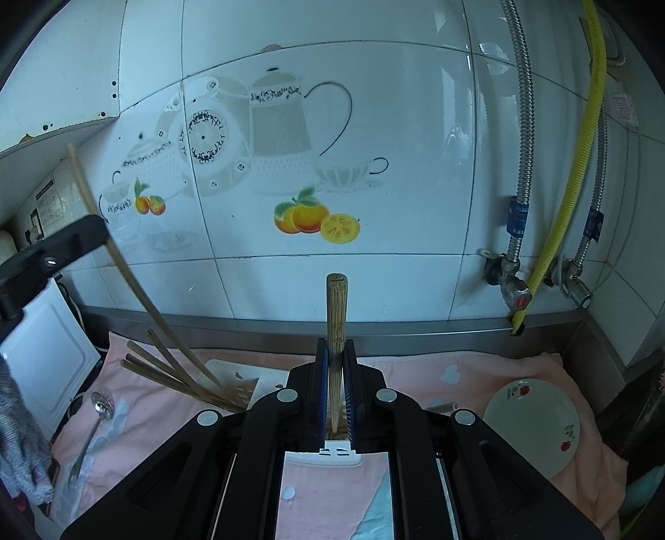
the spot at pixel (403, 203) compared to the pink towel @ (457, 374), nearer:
The spot at pixel (403, 203).
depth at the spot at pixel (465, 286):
31.8 cm.
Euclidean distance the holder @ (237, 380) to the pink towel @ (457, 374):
32.9 cm.
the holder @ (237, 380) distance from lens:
28.6 cm.
